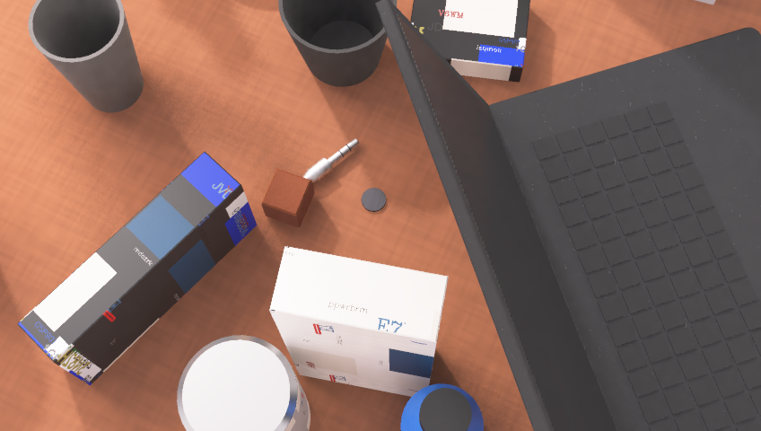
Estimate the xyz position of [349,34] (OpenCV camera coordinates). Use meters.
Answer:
(-0.025, -0.147, 0.817)

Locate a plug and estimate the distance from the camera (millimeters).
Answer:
[327,164], 770 millimeters

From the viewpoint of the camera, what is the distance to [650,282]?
0.735 meters

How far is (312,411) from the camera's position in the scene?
0.718 meters

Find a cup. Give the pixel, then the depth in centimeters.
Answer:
(336, 33), 81.8 centimeters

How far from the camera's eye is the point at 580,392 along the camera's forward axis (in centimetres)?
62.4

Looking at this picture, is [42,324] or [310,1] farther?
[310,1]

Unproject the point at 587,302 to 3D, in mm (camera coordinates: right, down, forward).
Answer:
(150, 63, 730)

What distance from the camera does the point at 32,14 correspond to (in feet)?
2.346

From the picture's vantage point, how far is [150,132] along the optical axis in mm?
794

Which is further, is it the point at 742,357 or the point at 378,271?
the point at 742,357

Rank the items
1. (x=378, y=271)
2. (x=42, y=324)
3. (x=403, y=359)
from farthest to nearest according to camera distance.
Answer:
(x=42, y=324), (x=403, y=359), (x=378, y=271)

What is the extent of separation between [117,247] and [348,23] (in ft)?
0.904

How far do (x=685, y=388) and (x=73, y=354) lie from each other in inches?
16.56

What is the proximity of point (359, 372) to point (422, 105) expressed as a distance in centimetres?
19.8

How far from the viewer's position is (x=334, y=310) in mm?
552

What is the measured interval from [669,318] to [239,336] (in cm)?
31.1

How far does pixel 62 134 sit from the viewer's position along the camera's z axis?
79.5cm

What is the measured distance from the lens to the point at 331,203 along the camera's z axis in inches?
30.39
